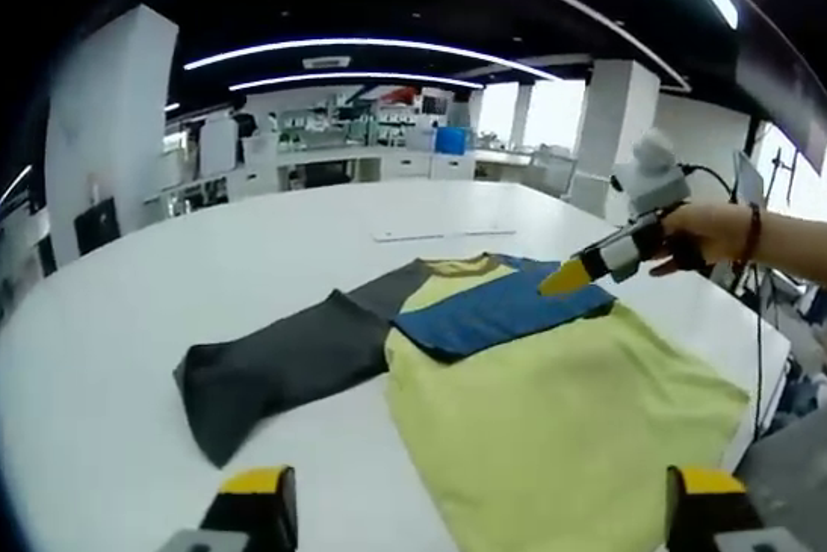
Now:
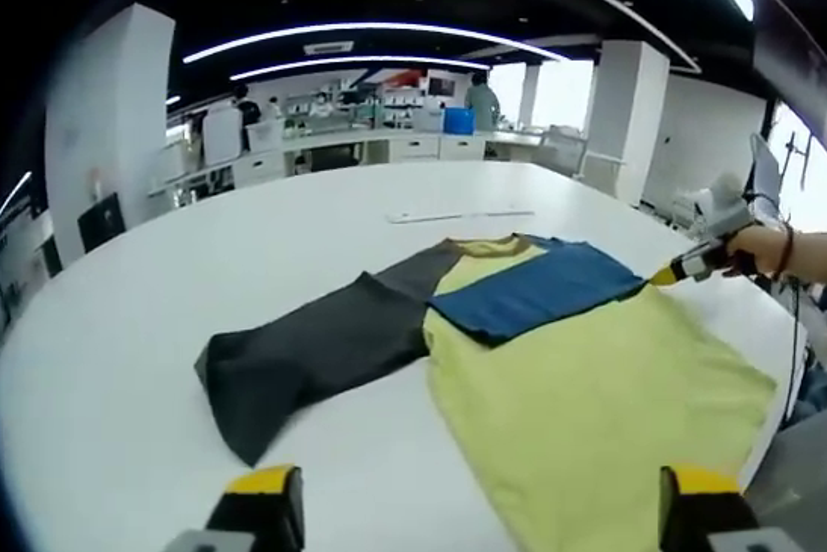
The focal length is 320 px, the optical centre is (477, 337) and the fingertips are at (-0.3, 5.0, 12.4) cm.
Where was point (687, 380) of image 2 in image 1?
[653, 394]
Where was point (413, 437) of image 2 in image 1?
[369, 448]
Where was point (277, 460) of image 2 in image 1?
[243, 464]
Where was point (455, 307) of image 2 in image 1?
[417, 326]
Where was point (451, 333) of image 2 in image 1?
[410, 350]
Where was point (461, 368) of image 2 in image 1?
[418, 384]
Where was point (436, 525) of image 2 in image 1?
[387, 532]
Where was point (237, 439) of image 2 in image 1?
[209, 443]
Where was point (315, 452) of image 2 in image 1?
[285, 459]
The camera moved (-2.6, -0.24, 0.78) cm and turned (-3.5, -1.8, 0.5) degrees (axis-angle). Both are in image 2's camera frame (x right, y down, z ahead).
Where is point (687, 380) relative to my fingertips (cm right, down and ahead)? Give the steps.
In image 1: (653, 394)
Lens distortion: too large to triangulate
Depth ≈ 27.6 cm
Right of the camera ≈ 21.5 cm
Down from the camera ≈ 4.4 cm
Offset = (right, down, depth) − fingertips = (21.5, 4.4, 27.6) − (-0.3, 5.0, 12.4) = (21.8, -0.6, 15.2) cm
Between the fingers? no
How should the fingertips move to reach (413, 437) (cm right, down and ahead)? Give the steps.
In image 1: (369, 448)
Lens distortion: too large to triangulate
Depth ≈ 20.8 cm
Right of the camera ≈ -4.4 cm
Down from the camera ≈ 6.9 cm
Offset = (right, down, depth) − fingertips = (-4.4, 6.9, 20.8) − (-0.3, 5.0, 12.4) = (-4.1, 1.9, 8.4) cm
Between the fingers? no
